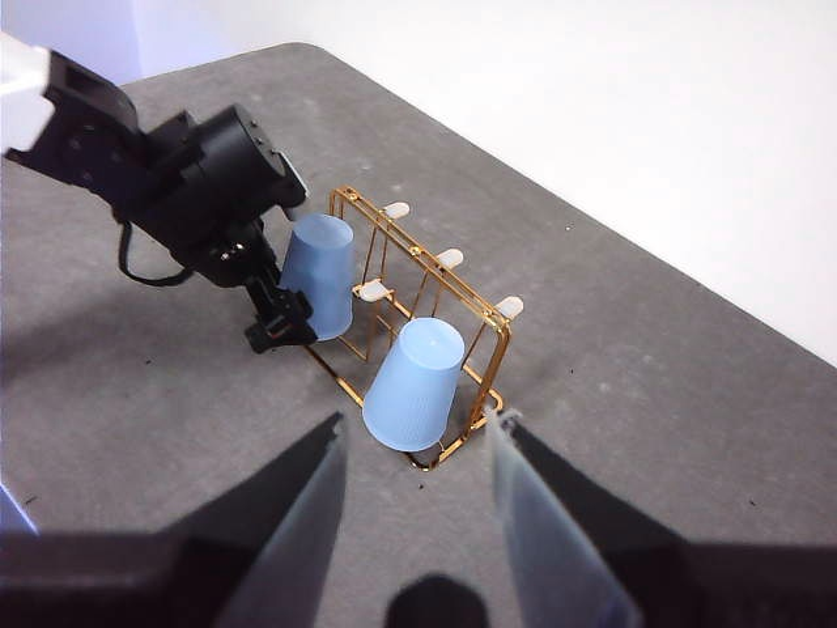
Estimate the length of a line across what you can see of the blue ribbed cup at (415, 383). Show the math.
True size ≈ 6.8 cm
Opposite edges: (376, 373), (452, 393)
Apparent size = √((452 - 376)² + (393 - 373)²) = 79 px
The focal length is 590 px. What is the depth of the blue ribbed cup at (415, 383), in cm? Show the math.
Depth = focal length × true size / apparent size = 590 × 6.8 / 79 = 50.8 cm
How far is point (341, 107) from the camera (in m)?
0.98
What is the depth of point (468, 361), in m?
0.67
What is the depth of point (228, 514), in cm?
8.4
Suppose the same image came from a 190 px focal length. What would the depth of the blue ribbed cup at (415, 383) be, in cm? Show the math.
Depth = focal length × true size / apparent size = 190 × 6.8 / 79 = 16.4 cm
